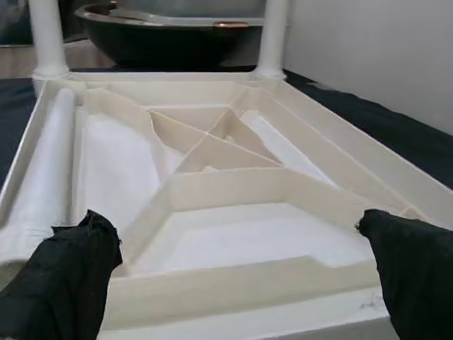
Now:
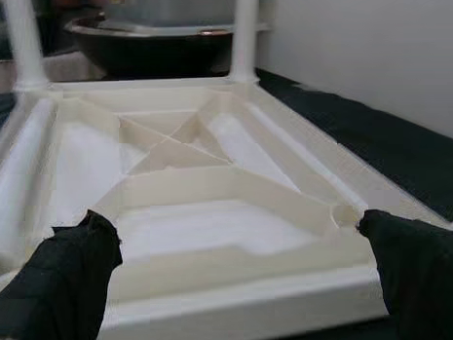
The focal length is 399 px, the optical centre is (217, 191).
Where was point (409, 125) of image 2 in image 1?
[430, 129]
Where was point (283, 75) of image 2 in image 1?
[298, 72]
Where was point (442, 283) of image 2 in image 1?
on the gripper
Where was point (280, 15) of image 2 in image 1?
[297, 10]
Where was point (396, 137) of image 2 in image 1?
[418, 141]
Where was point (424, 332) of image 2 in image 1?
on the gripper
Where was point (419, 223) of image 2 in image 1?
on the gripper
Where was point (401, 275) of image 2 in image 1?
on the gripper
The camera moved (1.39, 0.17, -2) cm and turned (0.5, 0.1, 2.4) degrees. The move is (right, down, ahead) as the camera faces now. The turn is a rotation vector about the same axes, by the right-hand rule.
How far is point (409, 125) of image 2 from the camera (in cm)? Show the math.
In image 1: (430, 129)
Lens distortion: small
With the camera's turn undone = (430, 129) rotated by (-0.5, -0.1, -2.4) degrees = (426, 124)
Parallax in x = 426 - 409 = 17 px
Pixels from centre = 426 - 217 = 209 px
Depth = (focal length × move right - pixels from centre × move ahead) / parallax = (399 × 1.39 - 209 × (-2)) / 17 = (554.61 - (-418)) / 17 = 972.61 / 17 = 57.2 cm
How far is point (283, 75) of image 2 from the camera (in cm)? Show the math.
In image 1: (298, 72)
Lens distortion: small
With the camera's turn undone = (298, 72) rotated by (-0.5, -0.1, -2.4) degrees = (292, 73)
Parallax in x = 292 - 283 = 9 px, too small to triangulate
Depth ≈ 79.7 cm
